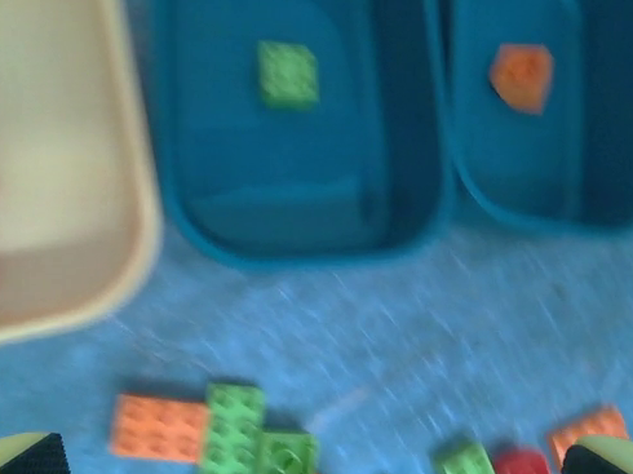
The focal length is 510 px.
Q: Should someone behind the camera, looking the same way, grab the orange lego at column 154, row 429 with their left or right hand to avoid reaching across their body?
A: left
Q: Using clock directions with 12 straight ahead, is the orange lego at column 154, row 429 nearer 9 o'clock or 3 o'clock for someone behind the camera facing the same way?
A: 9 o'clock
